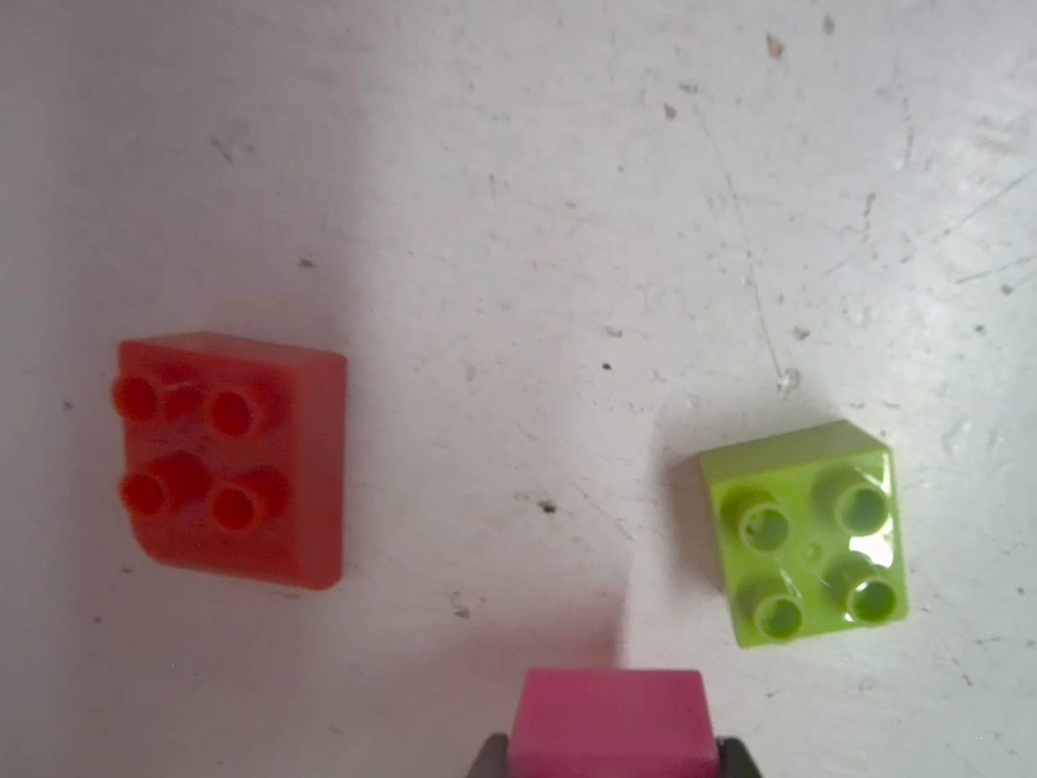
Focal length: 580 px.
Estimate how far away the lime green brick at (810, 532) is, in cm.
9.6
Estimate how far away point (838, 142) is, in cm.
10.3
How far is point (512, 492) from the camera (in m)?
0.121
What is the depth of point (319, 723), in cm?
13.8
